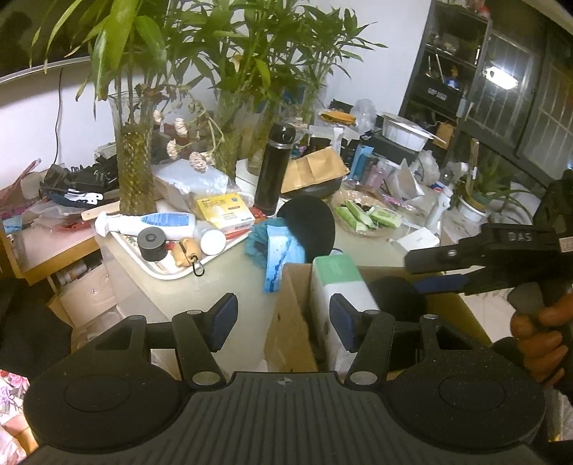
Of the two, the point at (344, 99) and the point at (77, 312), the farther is the point at (344, 99).
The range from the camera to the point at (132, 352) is 0.065 m.
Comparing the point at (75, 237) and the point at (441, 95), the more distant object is the point at (441, 95).
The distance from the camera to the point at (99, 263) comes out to 0.665 m.
